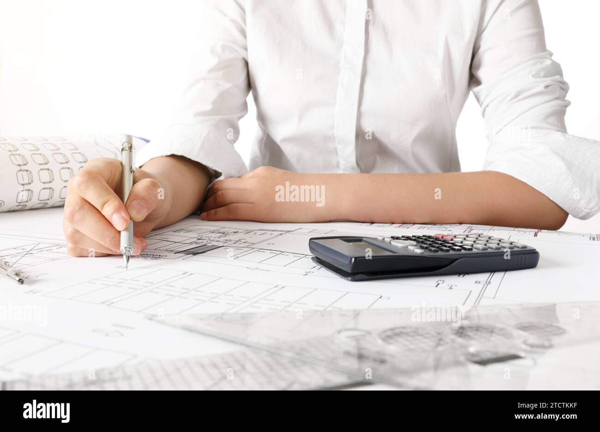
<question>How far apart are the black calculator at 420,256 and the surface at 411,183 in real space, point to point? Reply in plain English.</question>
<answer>0.228 m or so.</answer>
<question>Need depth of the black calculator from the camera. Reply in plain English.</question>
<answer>Close to 0.486 m.</answer>
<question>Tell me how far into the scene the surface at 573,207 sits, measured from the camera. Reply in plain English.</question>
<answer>About 0.713 m.</answer>
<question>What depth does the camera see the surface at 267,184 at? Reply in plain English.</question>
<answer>Approximately 0.714 m.</answer>
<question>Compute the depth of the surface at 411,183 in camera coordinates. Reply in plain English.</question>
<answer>Somewhere near 0.704 m.</answer>
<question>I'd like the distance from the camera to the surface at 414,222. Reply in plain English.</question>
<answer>About 0.699 m from the camera.</answer>
